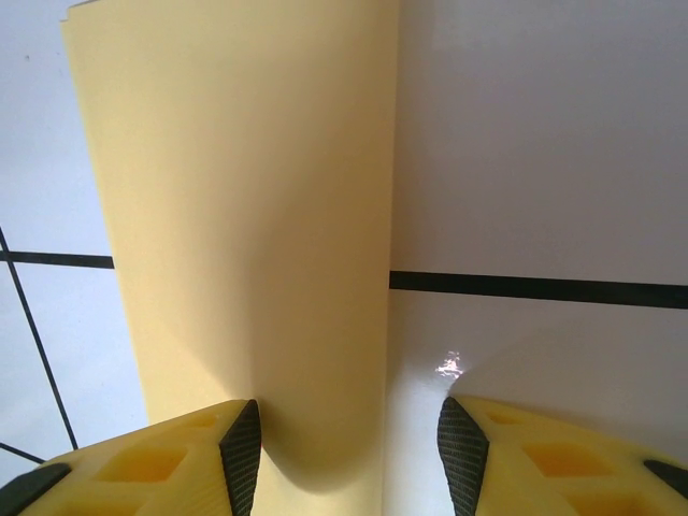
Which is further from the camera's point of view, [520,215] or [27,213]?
[27,213]

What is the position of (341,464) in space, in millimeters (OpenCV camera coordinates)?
(-1, 52, 108)

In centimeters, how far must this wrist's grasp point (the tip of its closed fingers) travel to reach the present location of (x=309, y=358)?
1.7

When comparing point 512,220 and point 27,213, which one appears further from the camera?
point 27,213

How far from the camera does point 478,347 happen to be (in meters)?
0.084

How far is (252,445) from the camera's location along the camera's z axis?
9.6 centimetres

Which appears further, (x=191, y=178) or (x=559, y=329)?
(x=191, y=178)

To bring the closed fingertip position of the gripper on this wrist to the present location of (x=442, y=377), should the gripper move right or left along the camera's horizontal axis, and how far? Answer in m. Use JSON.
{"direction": "right", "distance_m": 0.019}

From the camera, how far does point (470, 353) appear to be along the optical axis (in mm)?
85

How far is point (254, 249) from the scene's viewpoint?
0.097 m

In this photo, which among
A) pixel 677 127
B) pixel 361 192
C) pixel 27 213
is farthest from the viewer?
pixel 27 213

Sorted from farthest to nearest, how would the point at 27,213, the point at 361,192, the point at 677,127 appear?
the point at 27,213
the point at 361,192
the point at 677,127

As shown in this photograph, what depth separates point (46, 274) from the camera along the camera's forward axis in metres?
0.142

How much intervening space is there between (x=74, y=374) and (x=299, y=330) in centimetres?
10.9

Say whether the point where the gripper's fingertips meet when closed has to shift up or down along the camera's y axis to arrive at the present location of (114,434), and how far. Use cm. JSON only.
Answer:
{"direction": "down", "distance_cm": 3.0}

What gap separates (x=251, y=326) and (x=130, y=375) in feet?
0.207

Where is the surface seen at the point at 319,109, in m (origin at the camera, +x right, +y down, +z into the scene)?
(-0.004, -0.029, 0.080)

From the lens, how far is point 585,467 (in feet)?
0.221

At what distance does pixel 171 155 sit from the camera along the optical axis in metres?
0.099

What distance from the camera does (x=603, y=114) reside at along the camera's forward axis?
63 mm

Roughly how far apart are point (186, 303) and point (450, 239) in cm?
7.2

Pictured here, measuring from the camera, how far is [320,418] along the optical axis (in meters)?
0.105

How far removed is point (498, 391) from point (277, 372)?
5.1cm

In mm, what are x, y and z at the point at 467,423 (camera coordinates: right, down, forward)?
(24, 31, 81)

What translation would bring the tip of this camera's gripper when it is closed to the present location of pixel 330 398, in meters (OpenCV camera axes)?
(-0.005, -0.002, 0.008)

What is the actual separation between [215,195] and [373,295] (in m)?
0.043
